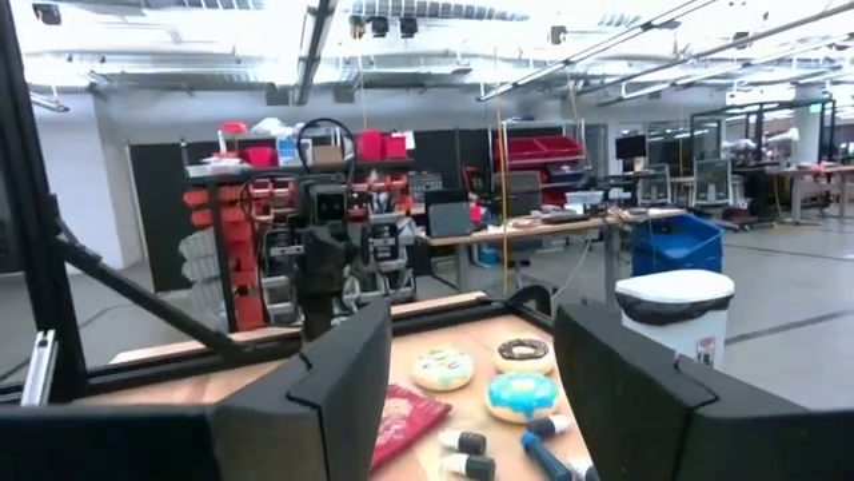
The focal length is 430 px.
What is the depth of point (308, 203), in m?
0.620
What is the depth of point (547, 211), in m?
3.166
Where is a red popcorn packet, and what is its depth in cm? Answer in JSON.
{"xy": [414, 413], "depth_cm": 49.4}
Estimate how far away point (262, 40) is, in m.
4.252
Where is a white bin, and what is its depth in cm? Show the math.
Position in the image: (674, 302)
Edge pixels: (619, 305), (726, 321)
Apparent size = sqrt((726 - 619)**2 + (321 - 305)**2) = 108 px
Physical size ~ 40.3 cm
Distance = focal length * physical size / apparent size = 430 * 40.3 / 108 = 160.5 cm
